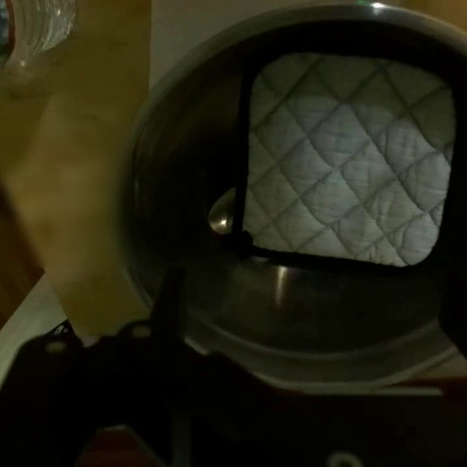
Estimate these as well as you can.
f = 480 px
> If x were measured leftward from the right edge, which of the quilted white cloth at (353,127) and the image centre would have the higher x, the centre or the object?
the centre
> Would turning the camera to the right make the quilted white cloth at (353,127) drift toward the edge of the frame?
no
